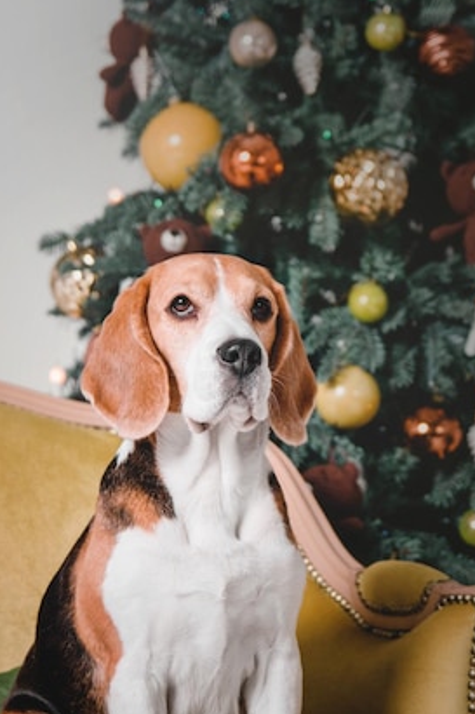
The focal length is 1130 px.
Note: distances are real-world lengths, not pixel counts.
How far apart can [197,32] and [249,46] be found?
237 millimetres

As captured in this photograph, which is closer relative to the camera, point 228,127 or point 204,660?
point 204,660

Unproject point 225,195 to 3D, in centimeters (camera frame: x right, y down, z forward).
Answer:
(-3, -40, 279)

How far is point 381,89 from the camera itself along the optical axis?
2.98 m

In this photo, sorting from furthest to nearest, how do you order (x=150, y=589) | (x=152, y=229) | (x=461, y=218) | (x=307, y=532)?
1. (x=461, y=218)
2. (x=152, y=229)
3. (x=307, y=532)
4. (x=150, y=589)

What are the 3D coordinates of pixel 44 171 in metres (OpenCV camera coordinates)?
(-0.61, -0.59, 3.62)

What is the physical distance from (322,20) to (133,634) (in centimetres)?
197

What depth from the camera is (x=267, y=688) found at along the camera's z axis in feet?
5.65

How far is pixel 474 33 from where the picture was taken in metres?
3.05

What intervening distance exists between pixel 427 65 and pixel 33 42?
1.35 metres

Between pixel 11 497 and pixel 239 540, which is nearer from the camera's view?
pixel 239 540

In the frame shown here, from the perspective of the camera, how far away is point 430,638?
1.99 meters

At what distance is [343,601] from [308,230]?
1121 millimetres

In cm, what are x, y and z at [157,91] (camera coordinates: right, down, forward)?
(-21, -71, 304)

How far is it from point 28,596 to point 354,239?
1351 millimetres

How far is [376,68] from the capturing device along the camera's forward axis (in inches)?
118

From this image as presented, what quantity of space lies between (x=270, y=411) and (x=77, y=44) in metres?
2.24

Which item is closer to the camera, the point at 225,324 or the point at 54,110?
the point at 225,324

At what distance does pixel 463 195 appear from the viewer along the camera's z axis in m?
3.01

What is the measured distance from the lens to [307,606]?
227 cm

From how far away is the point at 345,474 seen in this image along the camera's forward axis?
286cm

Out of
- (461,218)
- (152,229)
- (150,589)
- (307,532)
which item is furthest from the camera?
(461,218)

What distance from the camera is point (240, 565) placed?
165 centimetres
